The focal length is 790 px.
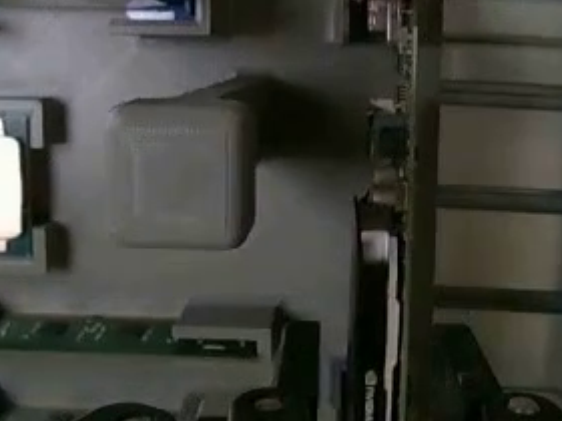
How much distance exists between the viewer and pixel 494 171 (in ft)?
0.973

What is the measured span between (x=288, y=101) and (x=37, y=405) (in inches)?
6.11

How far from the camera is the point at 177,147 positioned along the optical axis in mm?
154

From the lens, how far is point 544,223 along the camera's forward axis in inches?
11.75

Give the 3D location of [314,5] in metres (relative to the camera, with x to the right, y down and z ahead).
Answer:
(0.012, -0.075, 0.284)

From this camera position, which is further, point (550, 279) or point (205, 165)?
point (550, 279)

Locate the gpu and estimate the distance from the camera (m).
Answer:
(378, 321), 0.227 m

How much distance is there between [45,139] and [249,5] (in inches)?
3.54

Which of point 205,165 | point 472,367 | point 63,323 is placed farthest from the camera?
point 63,323

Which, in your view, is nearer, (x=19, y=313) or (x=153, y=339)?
(x=153, y=339)

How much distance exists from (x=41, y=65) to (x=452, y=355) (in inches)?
8.43

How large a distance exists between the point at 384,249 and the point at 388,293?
1.2 centimetres

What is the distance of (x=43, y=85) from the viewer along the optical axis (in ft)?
0.973

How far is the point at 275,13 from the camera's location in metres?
0.285

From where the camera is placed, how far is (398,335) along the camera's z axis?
8.92 inches

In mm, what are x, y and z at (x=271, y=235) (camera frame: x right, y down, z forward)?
(-3, 9, 301)

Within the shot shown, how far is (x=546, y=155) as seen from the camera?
0.962ft

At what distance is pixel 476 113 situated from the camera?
29.3 cm
